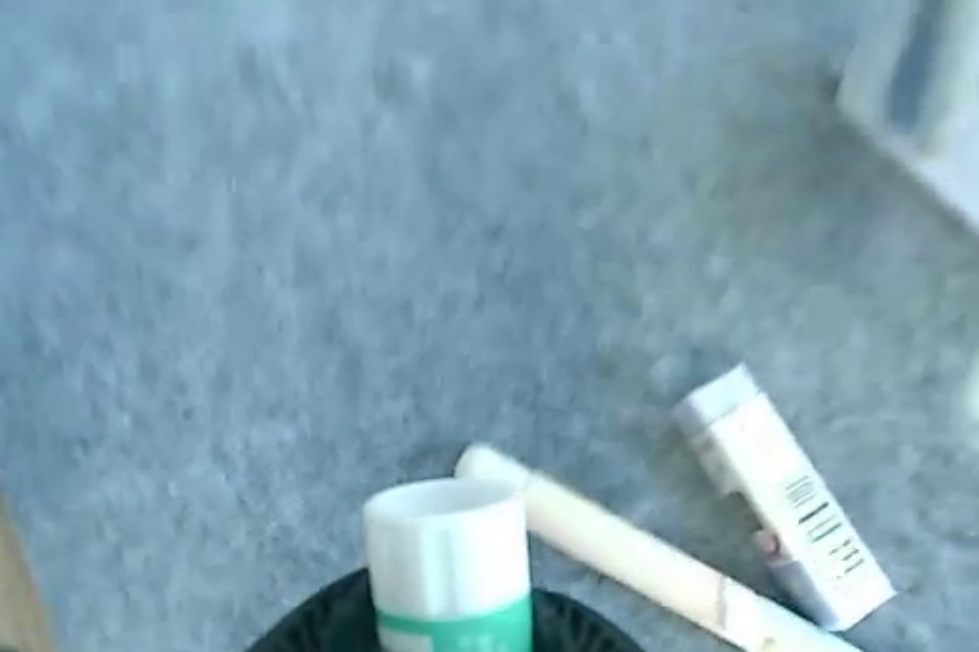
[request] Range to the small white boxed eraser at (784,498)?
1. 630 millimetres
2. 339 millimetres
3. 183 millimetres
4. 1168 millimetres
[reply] 3. 183 millimetres
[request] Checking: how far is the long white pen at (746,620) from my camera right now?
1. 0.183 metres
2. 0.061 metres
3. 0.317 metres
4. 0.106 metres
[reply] 1. 0.183 metres
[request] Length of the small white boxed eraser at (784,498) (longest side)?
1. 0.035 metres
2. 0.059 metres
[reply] 2. 0.059 metres
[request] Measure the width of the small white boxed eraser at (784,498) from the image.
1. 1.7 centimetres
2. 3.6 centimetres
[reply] 1. 1.7 centimetres
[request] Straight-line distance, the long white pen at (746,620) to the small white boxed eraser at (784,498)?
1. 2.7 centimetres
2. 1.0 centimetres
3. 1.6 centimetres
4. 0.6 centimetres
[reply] 1. 2.7 centimetres
